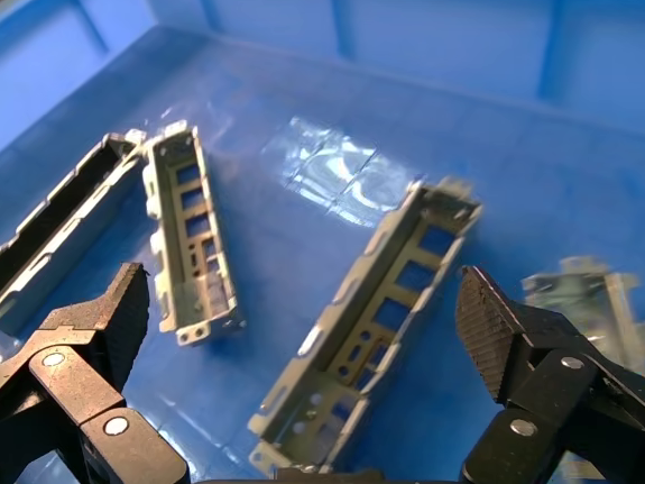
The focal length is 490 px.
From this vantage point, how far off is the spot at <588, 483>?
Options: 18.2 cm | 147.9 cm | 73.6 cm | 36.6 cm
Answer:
18.2 cm
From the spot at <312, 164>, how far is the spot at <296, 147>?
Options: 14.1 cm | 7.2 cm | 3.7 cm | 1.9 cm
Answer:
1.9 cm
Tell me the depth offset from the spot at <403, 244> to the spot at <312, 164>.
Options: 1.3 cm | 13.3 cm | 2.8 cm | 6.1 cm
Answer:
6.1 cm
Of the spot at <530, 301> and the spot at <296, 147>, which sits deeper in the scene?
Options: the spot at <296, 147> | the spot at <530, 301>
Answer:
the spot at <296, 147>
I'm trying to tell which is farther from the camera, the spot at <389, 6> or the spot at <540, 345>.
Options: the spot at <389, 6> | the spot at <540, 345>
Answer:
the spot at <389, 6>
